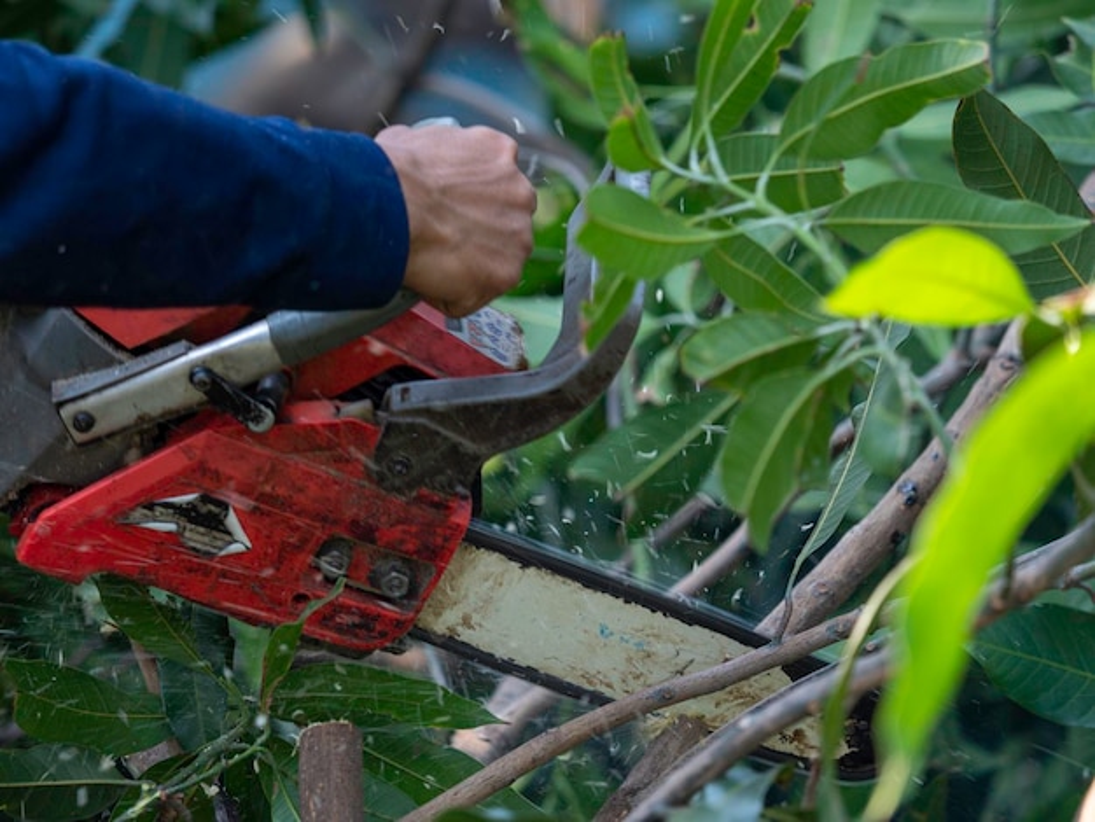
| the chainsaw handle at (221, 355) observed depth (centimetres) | 136.5 |
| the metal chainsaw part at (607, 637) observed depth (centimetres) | 149.7 |
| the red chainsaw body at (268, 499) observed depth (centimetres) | 141.4 |
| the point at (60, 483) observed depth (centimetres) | 141.4 |
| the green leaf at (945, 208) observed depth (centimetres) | 113.1 |
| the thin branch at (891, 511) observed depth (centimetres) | 154.3 |
